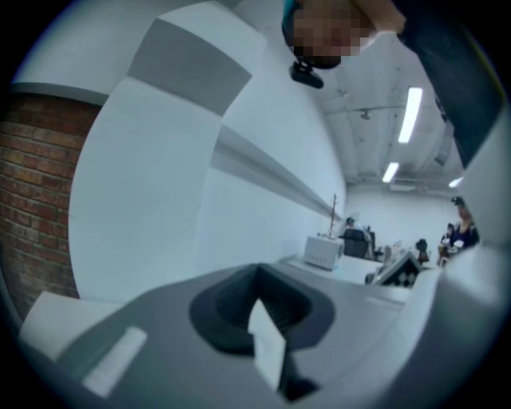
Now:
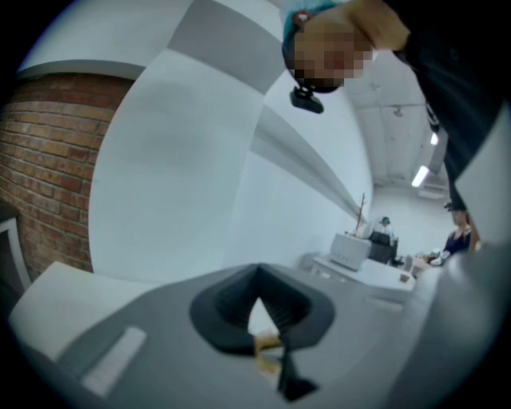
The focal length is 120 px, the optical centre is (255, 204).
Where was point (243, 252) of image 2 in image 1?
[215, 265]
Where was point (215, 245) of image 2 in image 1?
[182, 264]
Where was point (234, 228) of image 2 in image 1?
[203, 243]
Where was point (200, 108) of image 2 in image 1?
[155, 137]
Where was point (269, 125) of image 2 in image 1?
[230, 142]
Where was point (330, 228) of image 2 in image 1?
[304, 230]
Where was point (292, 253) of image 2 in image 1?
[267, 259]
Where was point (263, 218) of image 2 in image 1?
[231, 231]
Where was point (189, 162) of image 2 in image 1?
[148, 192]
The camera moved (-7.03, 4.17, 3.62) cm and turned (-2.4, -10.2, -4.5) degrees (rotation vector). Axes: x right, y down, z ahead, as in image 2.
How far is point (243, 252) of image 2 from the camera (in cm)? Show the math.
Same point in image 1: (215, 265)
Lens distortion: too large to triangulate
Depth by eye ~ 63.7 cm
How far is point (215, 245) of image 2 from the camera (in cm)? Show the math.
Same point in image 1: (182, 264)
Lens distortion: too large to triangulate
Depth by eye ~ 35.4 cm
